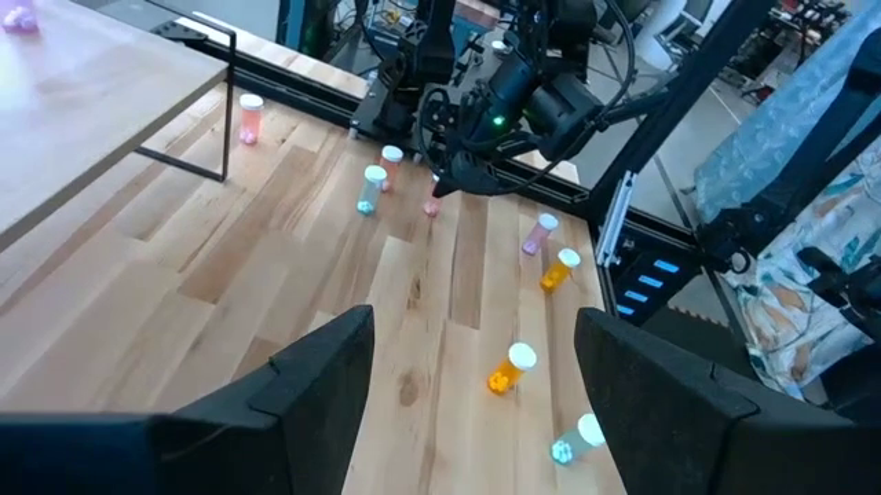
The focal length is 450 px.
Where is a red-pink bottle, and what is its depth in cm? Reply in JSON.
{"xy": [25, 21], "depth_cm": 36.4}
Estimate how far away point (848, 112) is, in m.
0.62
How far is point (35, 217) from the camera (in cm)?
26.1
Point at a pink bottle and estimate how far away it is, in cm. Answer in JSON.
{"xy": [548, 222], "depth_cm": 61.2}
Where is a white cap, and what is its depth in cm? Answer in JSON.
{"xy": [521, 355], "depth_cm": 42.7}
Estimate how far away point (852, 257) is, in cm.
211.1
